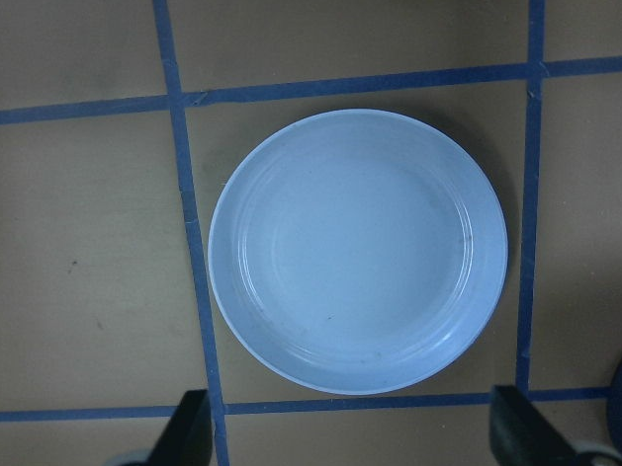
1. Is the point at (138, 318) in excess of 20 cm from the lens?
Yes.
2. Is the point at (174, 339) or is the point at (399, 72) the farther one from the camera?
point at (174, 339)
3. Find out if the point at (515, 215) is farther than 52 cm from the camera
No.
